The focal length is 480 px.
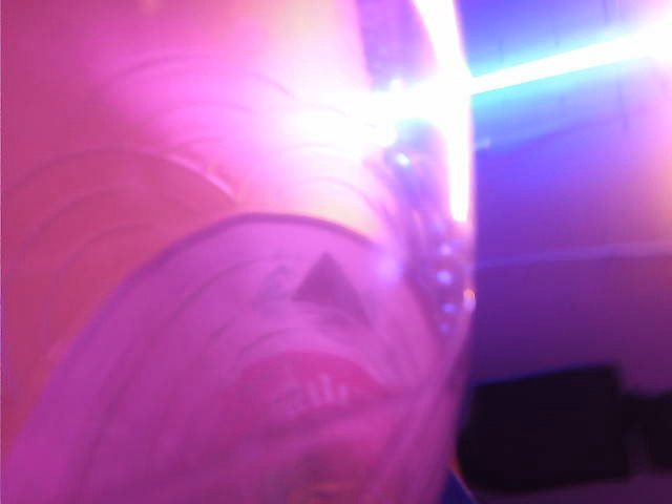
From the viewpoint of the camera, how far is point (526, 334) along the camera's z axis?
172.5 cm

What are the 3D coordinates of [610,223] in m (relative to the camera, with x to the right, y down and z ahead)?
(0.871, -0.089, 1.557)

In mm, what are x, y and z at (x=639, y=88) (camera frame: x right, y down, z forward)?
(912, -495, 1466)

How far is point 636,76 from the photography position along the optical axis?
1464 mm

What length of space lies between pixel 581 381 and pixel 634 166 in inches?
27.21

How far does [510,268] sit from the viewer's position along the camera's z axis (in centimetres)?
170.2

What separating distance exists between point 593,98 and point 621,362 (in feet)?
2.89

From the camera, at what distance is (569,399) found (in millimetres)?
1428

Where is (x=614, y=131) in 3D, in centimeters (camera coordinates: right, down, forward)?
(85.8, -37.4, 151.1)

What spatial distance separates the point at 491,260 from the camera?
172.2 cm

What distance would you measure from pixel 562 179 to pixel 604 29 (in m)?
0.46

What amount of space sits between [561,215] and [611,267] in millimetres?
230

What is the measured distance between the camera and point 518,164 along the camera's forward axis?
1636mm

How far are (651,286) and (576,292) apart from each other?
217 mm

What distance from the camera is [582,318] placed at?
1.64 m

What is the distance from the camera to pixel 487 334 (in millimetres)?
1778

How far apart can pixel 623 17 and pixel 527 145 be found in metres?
0.45

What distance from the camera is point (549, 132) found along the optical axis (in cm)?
158.4
